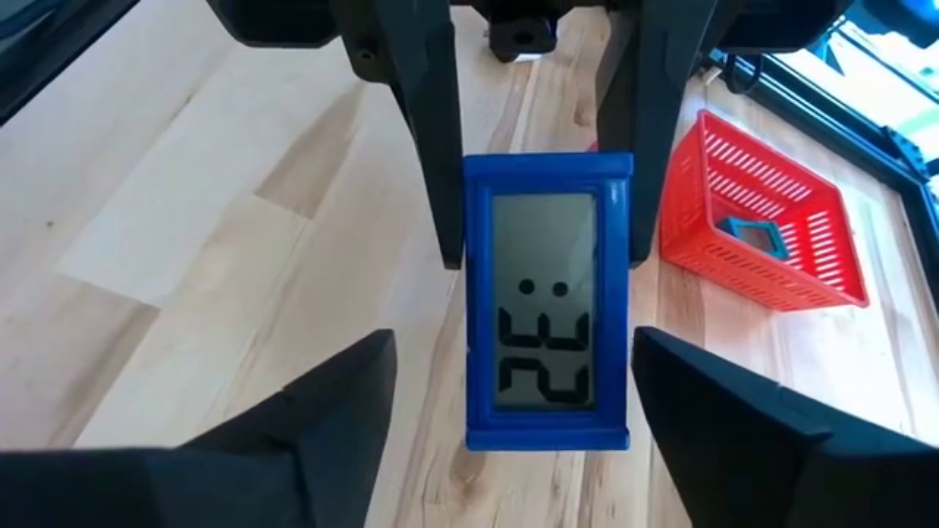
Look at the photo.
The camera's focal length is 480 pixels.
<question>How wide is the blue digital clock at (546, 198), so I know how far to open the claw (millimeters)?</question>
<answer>The breadth of the blue digital clock at (546, 198) is about 34mm.</answer>
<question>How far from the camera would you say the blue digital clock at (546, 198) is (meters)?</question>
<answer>The blue digital clock at (546, 198) is at a depth of 0.099m.</answer>
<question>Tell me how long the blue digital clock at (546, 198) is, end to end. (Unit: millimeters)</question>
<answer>The longest measurement of the blue digital clock at (546, 198) is around 62mm.</answer>
